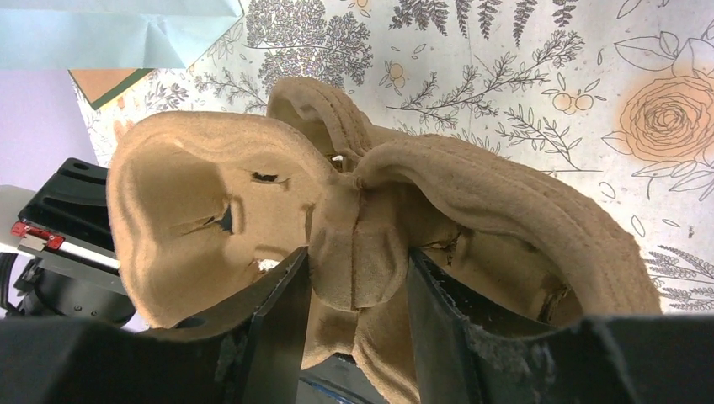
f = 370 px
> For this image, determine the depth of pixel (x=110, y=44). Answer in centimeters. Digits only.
30.1
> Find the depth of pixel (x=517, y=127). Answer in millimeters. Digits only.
215
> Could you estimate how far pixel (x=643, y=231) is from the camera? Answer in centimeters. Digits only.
19.5
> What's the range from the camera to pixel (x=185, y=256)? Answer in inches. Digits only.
6.4
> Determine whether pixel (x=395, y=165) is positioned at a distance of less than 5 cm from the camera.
Nope
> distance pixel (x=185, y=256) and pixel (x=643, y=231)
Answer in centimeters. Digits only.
23.4
